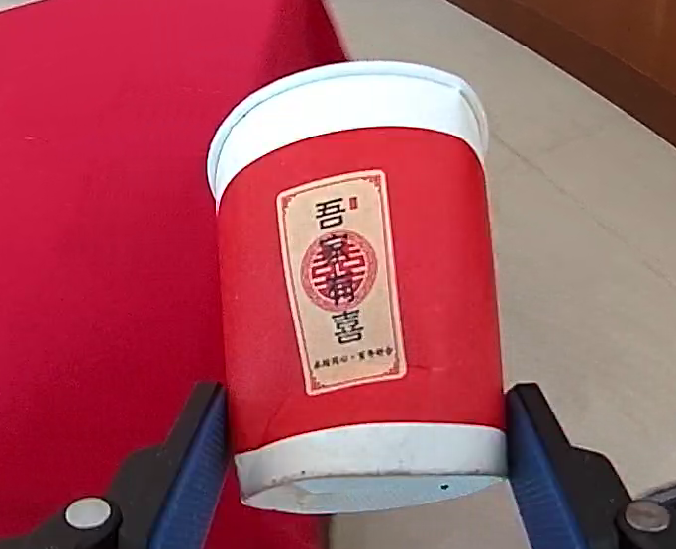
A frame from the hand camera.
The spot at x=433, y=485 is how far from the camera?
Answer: 9 centimeters
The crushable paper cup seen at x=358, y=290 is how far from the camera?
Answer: 9 centimeters
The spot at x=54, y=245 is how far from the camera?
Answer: 28 centimeters
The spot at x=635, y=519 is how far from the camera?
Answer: 7 centimeters
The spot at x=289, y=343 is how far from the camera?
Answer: 10 centimeters
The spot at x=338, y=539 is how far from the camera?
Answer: 61 centimeters
